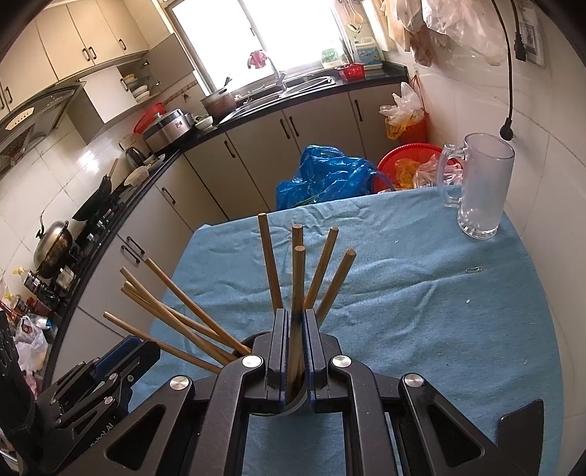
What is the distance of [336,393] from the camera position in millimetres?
63

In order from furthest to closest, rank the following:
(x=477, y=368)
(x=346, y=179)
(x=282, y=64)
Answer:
(x=282, y=64) > (x=346, y=179) > (x=477, y=368)

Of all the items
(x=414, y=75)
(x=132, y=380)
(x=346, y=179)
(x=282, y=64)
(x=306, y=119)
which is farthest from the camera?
(x=282, y=64)

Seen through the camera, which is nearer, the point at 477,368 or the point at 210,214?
the point at 477,368

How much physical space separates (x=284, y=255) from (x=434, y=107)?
89.0 cm

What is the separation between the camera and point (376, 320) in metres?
0.273

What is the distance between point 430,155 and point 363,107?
0.575 meters

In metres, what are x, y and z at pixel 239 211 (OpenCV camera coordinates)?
(-0.405, -0.206, 1.726)

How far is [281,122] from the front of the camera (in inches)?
47.00

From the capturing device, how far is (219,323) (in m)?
0.354

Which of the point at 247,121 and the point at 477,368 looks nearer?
the point at 477,368

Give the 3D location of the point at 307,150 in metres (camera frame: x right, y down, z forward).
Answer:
(0.052, -0.325, 0.819)

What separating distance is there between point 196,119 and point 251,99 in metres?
0.470

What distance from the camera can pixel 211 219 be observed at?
5.265ft

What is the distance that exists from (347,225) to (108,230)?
3.481 feet

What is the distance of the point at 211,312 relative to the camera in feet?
1.227

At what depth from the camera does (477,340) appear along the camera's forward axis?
0.198 metres

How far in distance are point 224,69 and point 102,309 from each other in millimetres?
1825

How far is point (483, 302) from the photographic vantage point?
0.225 m

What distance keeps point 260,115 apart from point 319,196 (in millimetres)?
827

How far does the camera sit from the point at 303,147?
130.1 centimetres

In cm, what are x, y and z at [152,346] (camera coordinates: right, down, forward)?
(-10.8, 8.1, 14.0)

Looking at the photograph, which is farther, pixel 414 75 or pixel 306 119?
pixel 306 119
